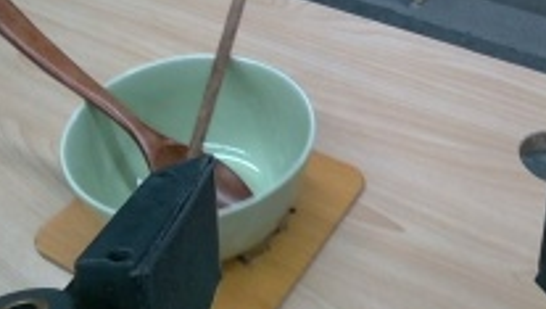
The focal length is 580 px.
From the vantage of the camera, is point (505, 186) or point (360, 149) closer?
point (505, 186)

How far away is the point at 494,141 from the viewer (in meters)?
0.363

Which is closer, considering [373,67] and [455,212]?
[455,212]

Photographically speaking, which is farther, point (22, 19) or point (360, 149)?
point (360, 149)

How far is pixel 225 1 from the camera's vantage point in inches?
19.97

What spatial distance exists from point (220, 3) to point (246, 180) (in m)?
0.227

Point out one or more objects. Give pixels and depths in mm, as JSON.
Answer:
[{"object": "square wooden coaster", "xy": [304, 239], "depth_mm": 313}, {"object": "pale green ceramic bowl", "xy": [270, 122], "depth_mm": 325}]

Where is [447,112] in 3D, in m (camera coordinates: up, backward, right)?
(0.029, -0.385, 0.121)

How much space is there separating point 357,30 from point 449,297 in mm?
251

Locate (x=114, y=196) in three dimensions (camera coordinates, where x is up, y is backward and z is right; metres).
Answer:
(-0.022, -0.313, -0.082)

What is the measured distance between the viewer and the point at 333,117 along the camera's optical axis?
389 millimetres

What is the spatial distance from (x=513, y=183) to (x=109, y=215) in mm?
231

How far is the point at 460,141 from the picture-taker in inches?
14.36

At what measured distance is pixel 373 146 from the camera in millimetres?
366

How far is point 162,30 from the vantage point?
47.7cm

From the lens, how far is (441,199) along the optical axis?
0.331 m

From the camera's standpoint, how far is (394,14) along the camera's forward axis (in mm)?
1572

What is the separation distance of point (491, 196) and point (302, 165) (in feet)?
0.444
